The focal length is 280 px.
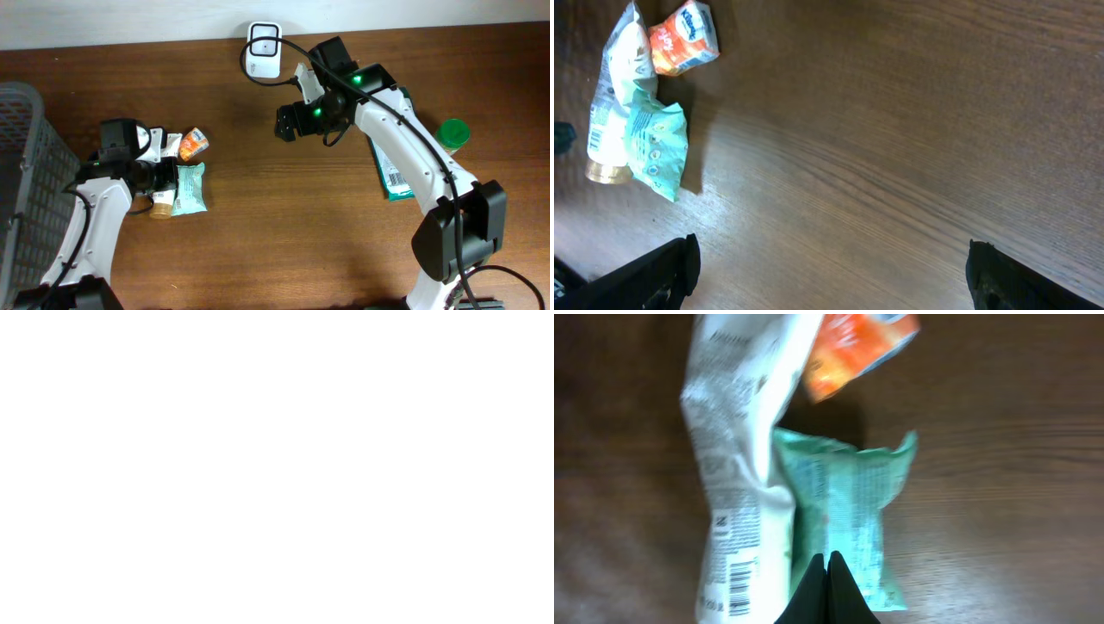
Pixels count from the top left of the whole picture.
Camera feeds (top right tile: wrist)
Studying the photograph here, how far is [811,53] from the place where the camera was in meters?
0.261

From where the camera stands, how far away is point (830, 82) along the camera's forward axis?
0.258 meters

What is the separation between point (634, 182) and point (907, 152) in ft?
1.160

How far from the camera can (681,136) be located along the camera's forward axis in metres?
0.310

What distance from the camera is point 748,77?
0.288 m

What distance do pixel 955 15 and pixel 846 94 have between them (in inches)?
4.17

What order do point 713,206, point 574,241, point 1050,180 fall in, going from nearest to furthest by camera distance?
1. point 1050,180
2. point 713,206
3. point 574,241

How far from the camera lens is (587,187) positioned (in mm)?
410

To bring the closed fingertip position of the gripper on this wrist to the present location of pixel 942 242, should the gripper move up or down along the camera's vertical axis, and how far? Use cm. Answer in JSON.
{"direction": "down", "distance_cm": 4.0}

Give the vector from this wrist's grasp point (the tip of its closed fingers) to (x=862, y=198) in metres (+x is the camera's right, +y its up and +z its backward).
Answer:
(0.033, -0.005, -0.164)

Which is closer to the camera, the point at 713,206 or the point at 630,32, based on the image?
the point at 630,32

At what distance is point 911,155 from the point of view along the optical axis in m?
0.238

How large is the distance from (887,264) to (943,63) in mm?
182

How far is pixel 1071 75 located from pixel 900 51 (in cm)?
12.1

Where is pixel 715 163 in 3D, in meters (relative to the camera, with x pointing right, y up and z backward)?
(-0.127, -0.011, -0.317)

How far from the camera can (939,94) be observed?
226mm

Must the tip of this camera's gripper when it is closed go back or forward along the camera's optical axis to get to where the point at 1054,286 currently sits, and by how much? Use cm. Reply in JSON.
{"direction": "back", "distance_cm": 3.0}

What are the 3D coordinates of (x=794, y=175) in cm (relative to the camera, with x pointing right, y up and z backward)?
(-3.3, -2.1, -28.2)

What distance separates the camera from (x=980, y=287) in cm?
8.7

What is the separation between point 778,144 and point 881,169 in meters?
0.107

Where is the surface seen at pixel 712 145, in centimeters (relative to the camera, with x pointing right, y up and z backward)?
(-12.9, 1.0, -31.5)

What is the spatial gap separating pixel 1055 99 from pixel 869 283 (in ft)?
0.703

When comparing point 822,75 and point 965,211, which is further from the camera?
point 822,75

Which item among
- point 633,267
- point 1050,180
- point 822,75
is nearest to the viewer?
point 633,267

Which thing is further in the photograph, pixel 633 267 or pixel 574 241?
pixel 574 241

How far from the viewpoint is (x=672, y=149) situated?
31.6cm

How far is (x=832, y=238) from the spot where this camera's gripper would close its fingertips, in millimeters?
186
